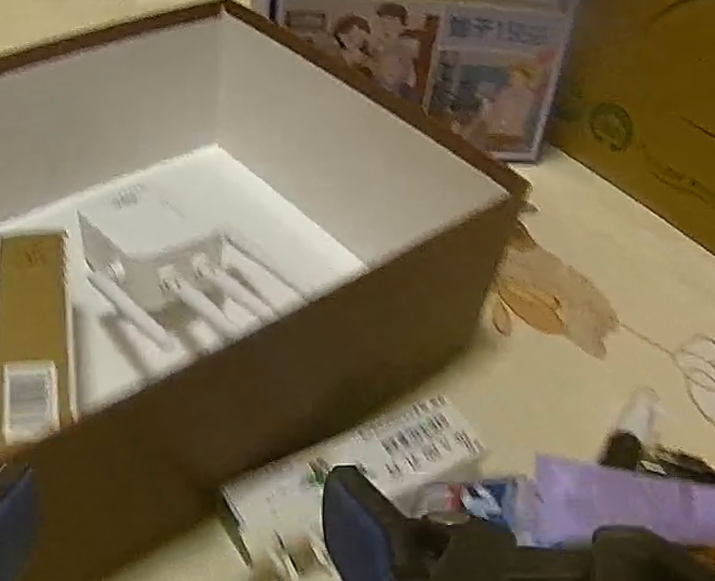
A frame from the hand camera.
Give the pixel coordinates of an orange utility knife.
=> I can't spot any orange utility knife.
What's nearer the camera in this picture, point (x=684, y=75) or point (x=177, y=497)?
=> point (x=177, y=497)
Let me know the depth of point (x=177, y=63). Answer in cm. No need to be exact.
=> 50 cm
